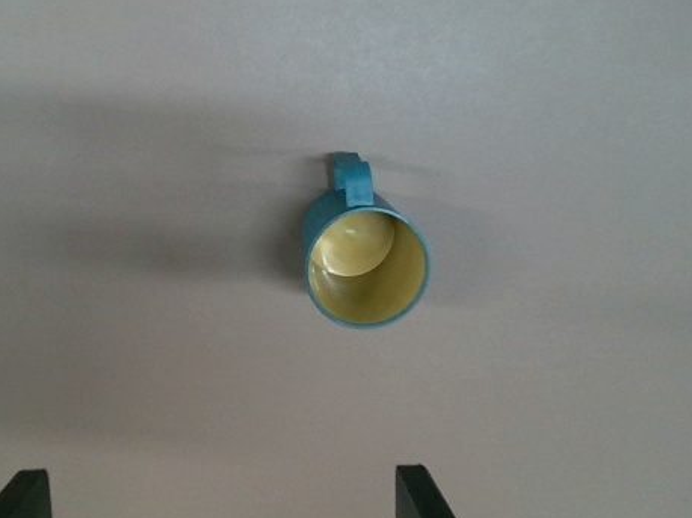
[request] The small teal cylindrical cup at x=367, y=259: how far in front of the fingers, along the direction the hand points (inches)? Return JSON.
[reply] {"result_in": 12.2}
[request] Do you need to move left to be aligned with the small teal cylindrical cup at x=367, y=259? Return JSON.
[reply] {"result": false}
